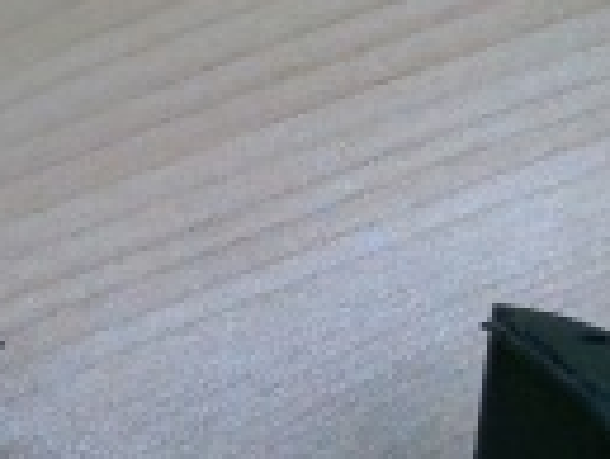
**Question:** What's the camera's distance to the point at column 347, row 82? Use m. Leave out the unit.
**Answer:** 0.147

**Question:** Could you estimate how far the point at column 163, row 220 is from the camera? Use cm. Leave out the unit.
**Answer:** 12.9

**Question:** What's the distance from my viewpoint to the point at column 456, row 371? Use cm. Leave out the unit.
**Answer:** 12.2

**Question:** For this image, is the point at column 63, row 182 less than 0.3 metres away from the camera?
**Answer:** Yes

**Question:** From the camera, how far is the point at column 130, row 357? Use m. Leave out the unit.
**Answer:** 0.117

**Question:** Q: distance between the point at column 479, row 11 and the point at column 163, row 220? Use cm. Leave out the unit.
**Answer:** 5.9

